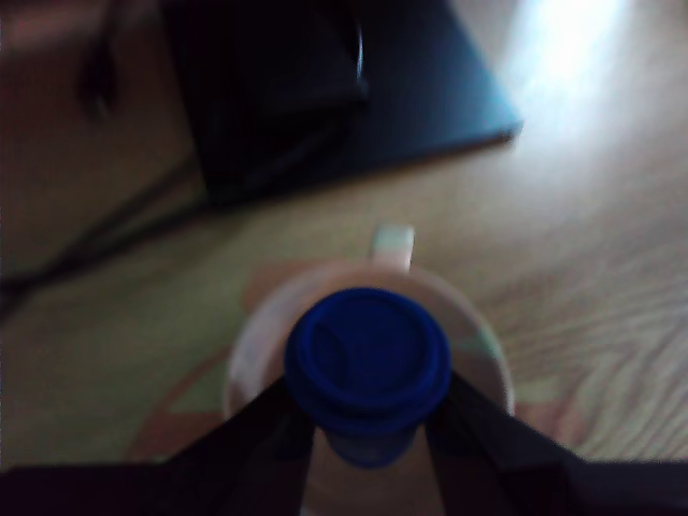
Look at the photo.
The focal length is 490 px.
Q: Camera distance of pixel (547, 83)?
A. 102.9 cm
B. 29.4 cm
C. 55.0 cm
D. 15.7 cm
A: B
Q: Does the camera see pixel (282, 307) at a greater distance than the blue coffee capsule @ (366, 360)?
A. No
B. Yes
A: B
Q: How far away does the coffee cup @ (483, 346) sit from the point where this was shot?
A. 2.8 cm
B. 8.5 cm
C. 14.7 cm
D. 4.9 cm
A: C
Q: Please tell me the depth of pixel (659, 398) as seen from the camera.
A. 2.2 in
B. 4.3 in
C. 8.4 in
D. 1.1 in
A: C
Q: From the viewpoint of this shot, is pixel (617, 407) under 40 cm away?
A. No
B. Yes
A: B
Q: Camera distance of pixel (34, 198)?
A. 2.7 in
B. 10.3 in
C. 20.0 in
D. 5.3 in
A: B
